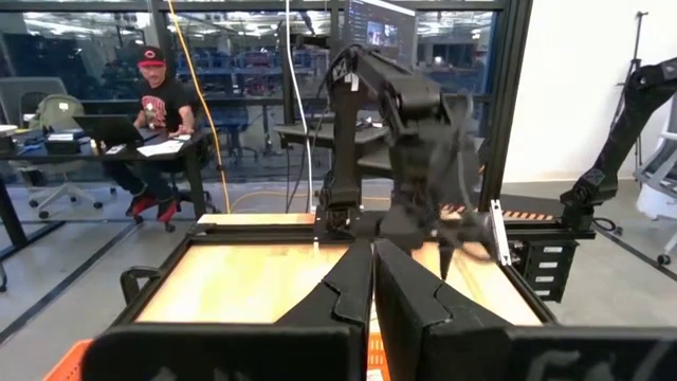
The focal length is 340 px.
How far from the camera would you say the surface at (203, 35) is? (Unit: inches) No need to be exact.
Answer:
132 inches
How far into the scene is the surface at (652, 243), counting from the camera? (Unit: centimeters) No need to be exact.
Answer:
243 centimeters
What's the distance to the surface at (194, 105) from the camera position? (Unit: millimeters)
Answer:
2336 millimeters
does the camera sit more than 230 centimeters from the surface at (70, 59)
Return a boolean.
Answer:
true
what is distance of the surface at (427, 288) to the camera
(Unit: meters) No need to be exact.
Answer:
0.07 meters
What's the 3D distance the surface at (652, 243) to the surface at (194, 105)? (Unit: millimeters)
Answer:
3381 millimeters
